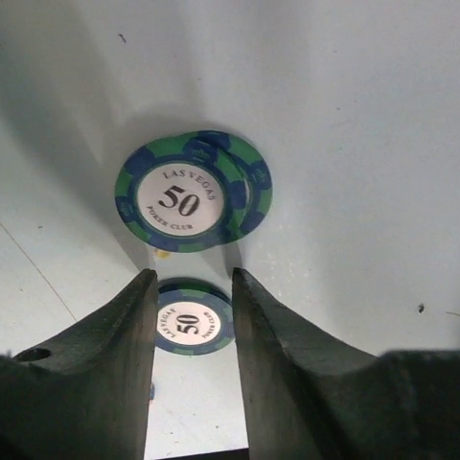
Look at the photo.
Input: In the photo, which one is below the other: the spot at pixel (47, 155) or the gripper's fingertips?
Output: the gripper's fingertips
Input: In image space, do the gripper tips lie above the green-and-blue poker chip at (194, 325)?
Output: yes
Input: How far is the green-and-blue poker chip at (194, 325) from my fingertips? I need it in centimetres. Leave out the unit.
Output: 2.6
